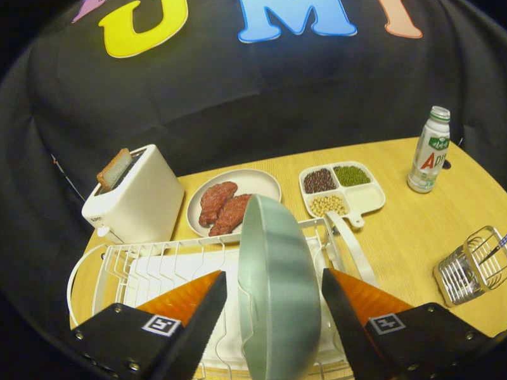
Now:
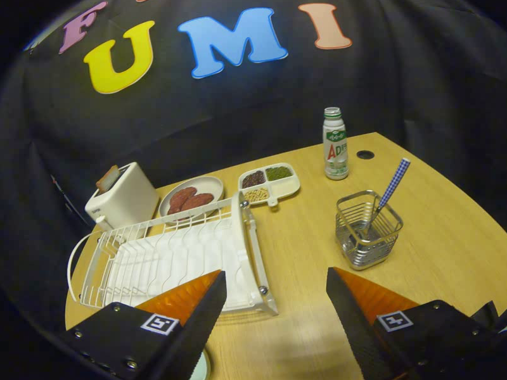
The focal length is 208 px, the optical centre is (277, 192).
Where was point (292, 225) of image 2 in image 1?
[381, 251]
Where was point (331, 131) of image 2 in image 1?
[437, 137]
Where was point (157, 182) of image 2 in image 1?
[181, 170]
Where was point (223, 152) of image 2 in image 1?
[269, 137]
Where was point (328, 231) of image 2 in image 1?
[423, 263]
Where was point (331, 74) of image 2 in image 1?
[400, 62]
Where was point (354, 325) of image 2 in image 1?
on the gripper
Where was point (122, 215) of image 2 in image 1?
[135, 225]
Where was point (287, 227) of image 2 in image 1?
[375, 254]
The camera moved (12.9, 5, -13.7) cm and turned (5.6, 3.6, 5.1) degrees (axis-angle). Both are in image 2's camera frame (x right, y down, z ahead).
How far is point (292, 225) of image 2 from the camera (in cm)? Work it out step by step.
In image 1: (381, 251)
Lens distortion: too large to triangulate
Estimated depth ~ 41.7 cm
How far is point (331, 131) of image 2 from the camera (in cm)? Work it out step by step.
In image 1: (437, 137)
Lens distortion: too large to triangulate
Estimated depth ~ 43.3 cm
